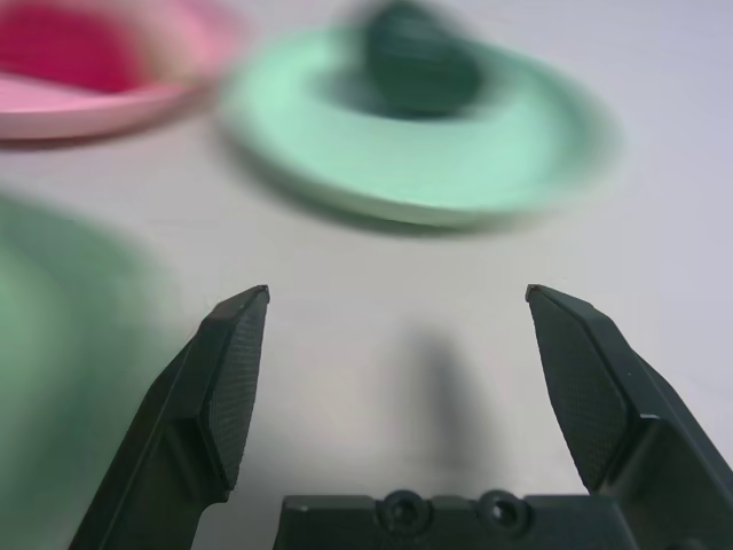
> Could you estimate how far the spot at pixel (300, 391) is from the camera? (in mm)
156 mm from the camera.
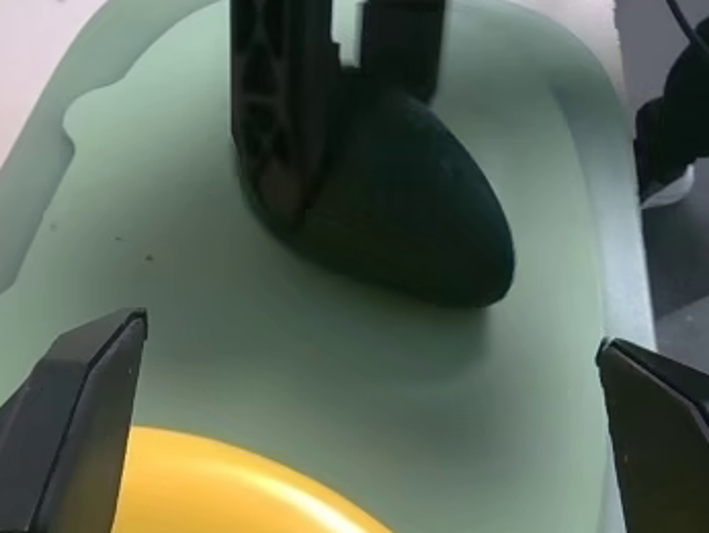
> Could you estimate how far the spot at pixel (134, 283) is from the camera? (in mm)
254 mm from the camera.
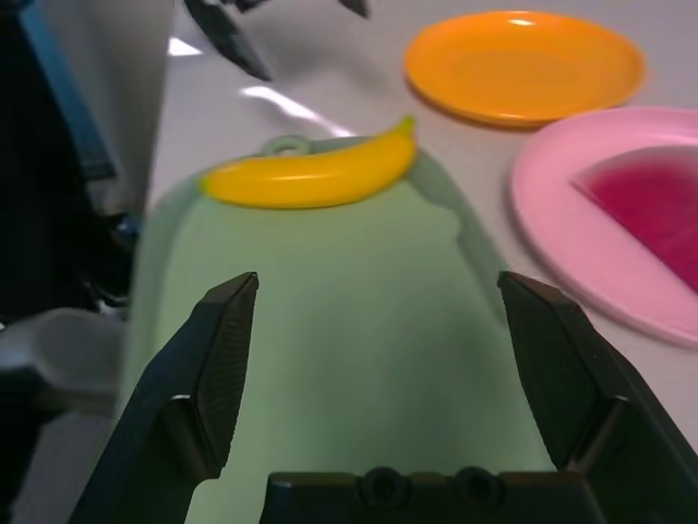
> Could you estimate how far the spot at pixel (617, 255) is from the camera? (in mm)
246 mm from the camera.
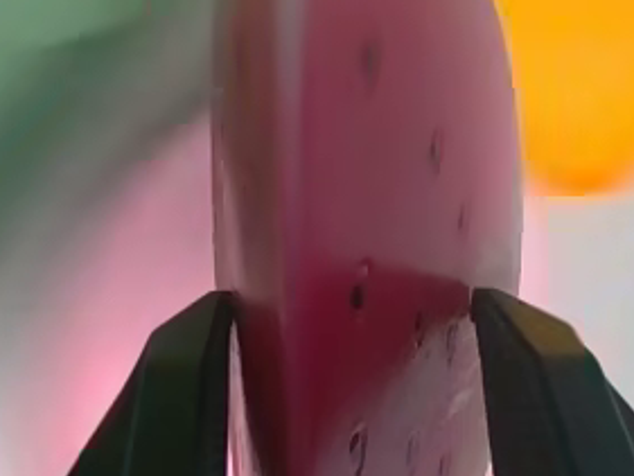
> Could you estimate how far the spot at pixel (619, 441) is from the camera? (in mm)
92 mm from the camera.
